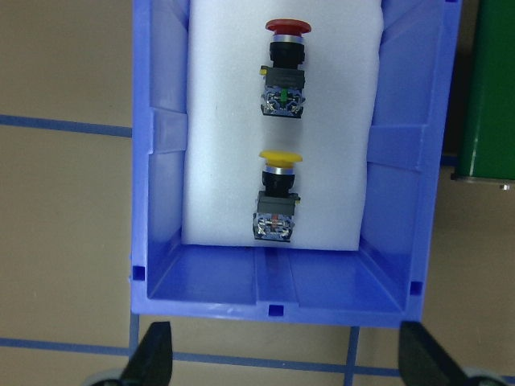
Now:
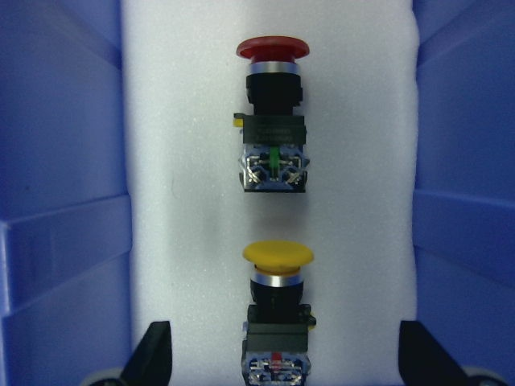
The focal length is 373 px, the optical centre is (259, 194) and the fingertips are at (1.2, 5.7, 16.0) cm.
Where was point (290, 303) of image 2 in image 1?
[285, 187]
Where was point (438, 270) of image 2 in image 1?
[378, 174]
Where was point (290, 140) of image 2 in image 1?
[294, 85]
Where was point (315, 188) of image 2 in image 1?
[308, 120]
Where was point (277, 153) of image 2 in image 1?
[285, 93]
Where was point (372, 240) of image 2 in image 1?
[341, 156]
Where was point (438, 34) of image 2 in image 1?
[395, 23]
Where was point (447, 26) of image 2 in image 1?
[400, 18]
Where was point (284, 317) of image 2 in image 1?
[281, 194]
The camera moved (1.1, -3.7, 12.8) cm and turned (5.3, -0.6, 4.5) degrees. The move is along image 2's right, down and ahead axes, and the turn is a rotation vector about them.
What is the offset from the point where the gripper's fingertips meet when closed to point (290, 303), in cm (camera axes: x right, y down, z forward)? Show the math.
Match in image 1: (285, 187)
Lens distortion: small
With the camera's turn undone = (285, 187) rotated by (-5.3, 0.6, -4.5) degrees = (290, 219)
Parallax in y = 219 − 303 = -84 px
Pixels from centre = 219 − 194 = 25 px
Depth = (focal length × move down − pixels from centre × move ahead) / parallax = (373 × (-3.7) − 25 × 12.8) / (-84) = (-1380.1 − 320) / (-84) = -1700.1 / (-84) = 20.2 cm
Right of the camera = (x − centre x) × depth / focal length = (290 − 259) × 20.2 / 373 = 1.7 cm
Down from the camera = (y − centre y) × depth / focal length = (303 − 194) × 20.2 / 373 = 5.9 cm
Offset = (right, down, depth) − fingertips = (1.7, 5.9, 20.2) − (1.2, 5.7, 16.0) = (0.5, 0.2, 4.2) cm
Would closing now pinch that exact spot? no
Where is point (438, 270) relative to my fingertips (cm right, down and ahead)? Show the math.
Match in image 1: (378, 174)
Lens distortion: small
With the camera's turn undone = (378, 174) rotated by (-5.3, 0.6, -4.5) degrees = (382, 199)
Parallax in y = 199 − 270 = -71 px
Pixels from centre = 199 − 194 = 5 px
Depth = (focal length × move down − pixels from centre × move ahead) / parallax = (373 × (-3.7) − 5 × 12.8) / (-71) = (-1380.1 − 64) / (-71) = -1444.1 / (-71) = 20.3 cm
Right of the camera = (x − centre x) × depth / focal length = (438 − 259) × 20.3 / 373 = 9.7 cm
Down from the camera = (y − centre y) × depth / focal length = (270 − 194) × 20.3 / 373 = 4.1 cm
Offset = (right, down, depth) − fingertips = (9.7, 4.1, 20.3) − (1.2, 5.7, 16.0) = (8.5, -1.6, 4.3) cm
Would closing now pinch that exact spot? no
